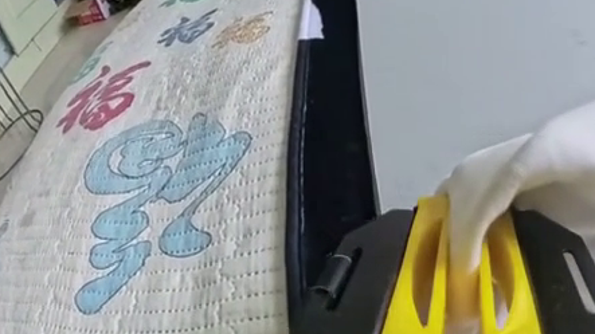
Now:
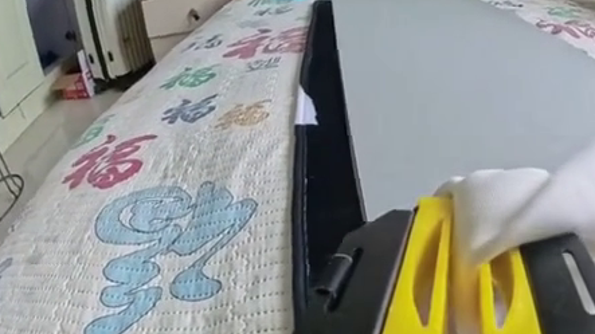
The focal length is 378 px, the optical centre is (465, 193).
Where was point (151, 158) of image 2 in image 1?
[143, 90]
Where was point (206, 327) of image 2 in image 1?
[194, 289]
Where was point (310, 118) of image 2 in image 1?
[316, 31]
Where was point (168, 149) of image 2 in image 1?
[162, 77]
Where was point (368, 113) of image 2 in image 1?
[382, 23]
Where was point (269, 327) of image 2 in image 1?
[260, 291]
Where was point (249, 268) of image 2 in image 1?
[240, 218]
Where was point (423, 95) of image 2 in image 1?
[447, 2]
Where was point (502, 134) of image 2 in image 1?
[539, 52]
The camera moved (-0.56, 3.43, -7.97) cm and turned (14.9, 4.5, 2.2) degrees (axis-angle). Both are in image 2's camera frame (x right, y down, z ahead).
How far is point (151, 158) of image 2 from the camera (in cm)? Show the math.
Match in image 1: (143, 90)
Lens distortion: too large to triangulate
Estimated depth ≈ 52.9 cm
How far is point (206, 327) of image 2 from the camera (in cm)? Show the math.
Match in image 1: (194, 289)
Lens distortion: too large to triangulate
Estimated depth ≈ 32.4 cm
